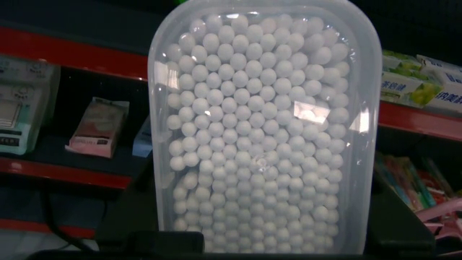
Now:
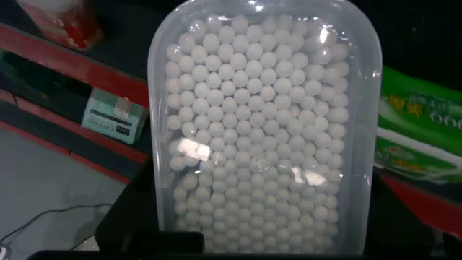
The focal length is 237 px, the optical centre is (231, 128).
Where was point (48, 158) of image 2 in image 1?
out of view
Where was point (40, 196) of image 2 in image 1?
out of view
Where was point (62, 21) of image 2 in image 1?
out of view
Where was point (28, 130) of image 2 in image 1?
out of view
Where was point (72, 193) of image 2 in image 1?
out of view
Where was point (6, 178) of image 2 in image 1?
out of view
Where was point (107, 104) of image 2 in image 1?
out of view
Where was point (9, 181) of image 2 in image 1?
out of view
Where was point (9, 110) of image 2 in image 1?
out of view
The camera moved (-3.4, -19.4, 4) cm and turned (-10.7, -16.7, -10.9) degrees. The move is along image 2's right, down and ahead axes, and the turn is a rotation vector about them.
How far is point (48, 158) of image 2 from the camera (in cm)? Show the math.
In image 1: out of view, so can't triangulate
Depth by eye ≈ 118.0 cm
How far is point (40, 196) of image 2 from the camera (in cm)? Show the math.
In image 1: out of view, so can't triangulate
Depth by eye ≈ 112.4 cm
